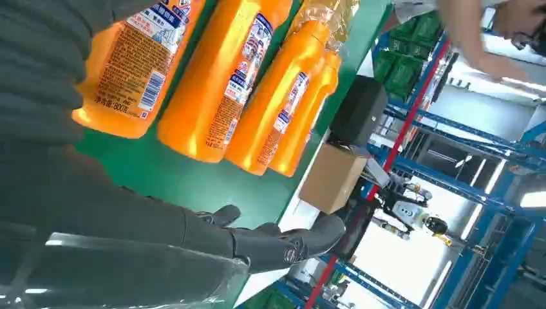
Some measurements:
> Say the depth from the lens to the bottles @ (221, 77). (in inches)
about 12.2 inches
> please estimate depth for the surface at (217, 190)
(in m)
about 0.514 metres
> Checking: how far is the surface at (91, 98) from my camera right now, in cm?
about 19.6 centimetres
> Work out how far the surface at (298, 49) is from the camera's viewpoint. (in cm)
about 43.6 centimetres
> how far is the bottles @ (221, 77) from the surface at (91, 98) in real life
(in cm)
about 14.3 centimetres
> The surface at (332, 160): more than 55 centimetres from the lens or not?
yes
